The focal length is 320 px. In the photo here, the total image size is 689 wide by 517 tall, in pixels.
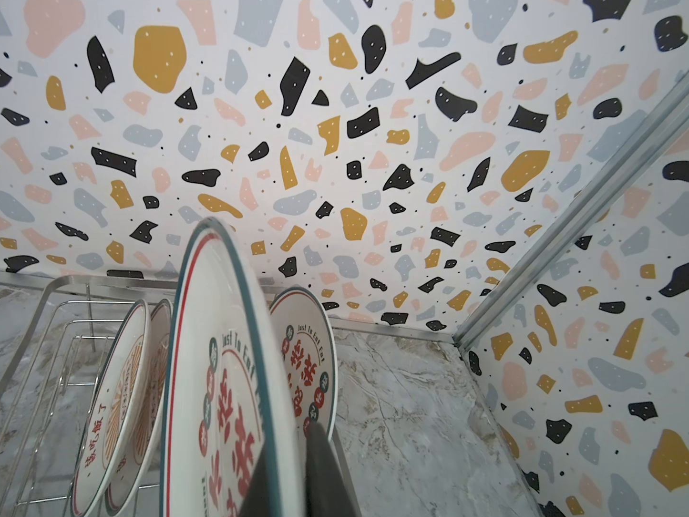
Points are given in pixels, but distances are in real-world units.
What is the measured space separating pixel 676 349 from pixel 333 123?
498 millimetres

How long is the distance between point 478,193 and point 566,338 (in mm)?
265

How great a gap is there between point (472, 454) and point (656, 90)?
52.2 cm

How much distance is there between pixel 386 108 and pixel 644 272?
1.344 ft

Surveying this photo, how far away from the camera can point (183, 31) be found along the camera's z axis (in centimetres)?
31.4

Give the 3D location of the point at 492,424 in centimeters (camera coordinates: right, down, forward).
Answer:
(24.3, 26.3, 58.7)

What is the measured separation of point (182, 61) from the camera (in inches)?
12.96

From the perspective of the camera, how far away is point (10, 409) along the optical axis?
0.300m

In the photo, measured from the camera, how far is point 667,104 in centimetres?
47.8

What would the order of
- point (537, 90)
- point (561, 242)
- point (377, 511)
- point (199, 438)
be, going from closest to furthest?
1. point (199, 438)
2. point (377, 511)
3. point (537, 90)
4. point (561, 242)

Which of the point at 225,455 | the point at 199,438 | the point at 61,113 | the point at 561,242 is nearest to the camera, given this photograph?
the point at 225,455

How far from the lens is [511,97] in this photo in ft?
1.442

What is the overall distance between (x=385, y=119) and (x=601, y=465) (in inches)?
21.14

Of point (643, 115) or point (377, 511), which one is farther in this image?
point (643, 115)

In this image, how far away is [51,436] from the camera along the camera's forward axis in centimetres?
30.8

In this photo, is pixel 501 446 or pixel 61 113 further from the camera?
pixel 501 446

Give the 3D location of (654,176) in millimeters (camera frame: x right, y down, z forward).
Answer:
(415, -104, 508)

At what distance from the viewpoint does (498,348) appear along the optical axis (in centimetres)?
67.8

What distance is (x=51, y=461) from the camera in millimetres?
294

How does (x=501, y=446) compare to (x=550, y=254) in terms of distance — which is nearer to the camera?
(x=501, y=446)

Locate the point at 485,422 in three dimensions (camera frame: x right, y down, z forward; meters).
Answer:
(0.230, 0.257, 0.581)

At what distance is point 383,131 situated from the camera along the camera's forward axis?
0.429 m

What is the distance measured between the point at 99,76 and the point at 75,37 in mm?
36
